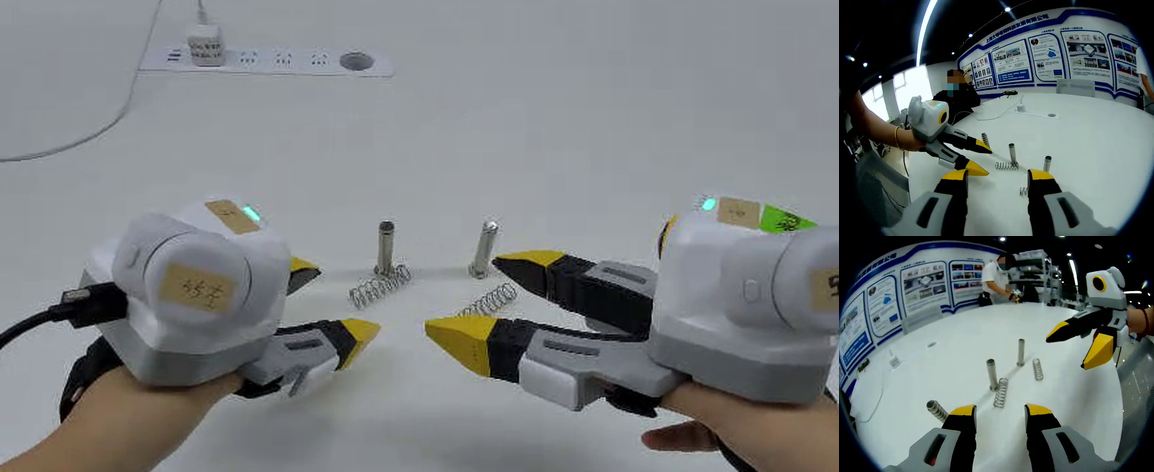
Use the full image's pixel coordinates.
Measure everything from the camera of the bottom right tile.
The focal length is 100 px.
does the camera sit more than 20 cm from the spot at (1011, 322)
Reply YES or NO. YES
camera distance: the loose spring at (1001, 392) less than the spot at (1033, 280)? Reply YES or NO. YES
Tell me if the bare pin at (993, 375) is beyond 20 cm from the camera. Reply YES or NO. NO
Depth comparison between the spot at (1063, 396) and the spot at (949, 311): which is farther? Given the spot at (1063, 396) and the spot at (949, 311), the farther one from the lens is the spot at (949, 311).
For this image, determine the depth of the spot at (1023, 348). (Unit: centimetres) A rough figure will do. The scene depth at the spot at (1023, 348) is 20 cm.
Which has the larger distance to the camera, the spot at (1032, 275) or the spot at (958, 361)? Out of the spot at (1032, 275) and the spot at (958, 361), the one further from the camera is the spot at (1032, 275).
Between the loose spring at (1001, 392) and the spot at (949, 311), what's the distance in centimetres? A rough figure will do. A string stretched from the loose spring at (1001, 392) to the spot at (949, 311) would measure 225 cm.
